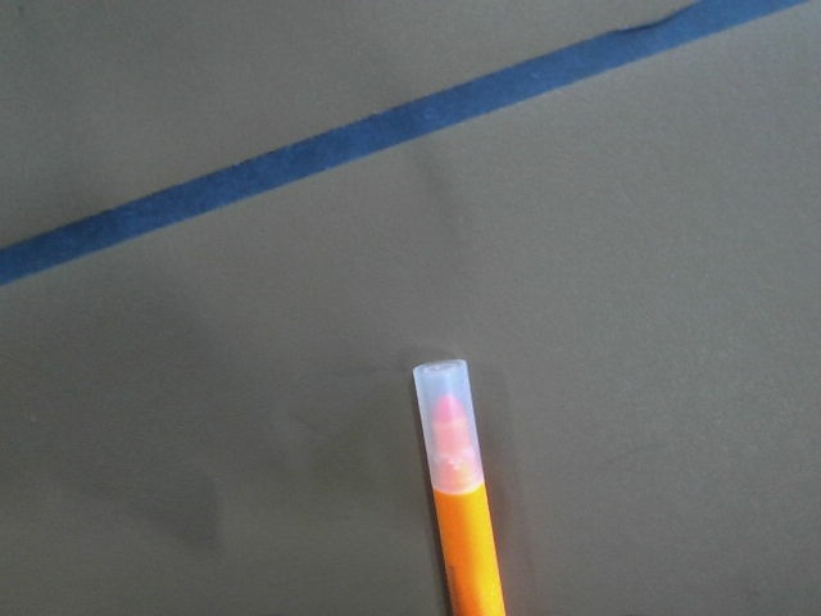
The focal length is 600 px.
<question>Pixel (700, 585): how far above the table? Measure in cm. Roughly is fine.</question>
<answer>About 0 cm.</answer>
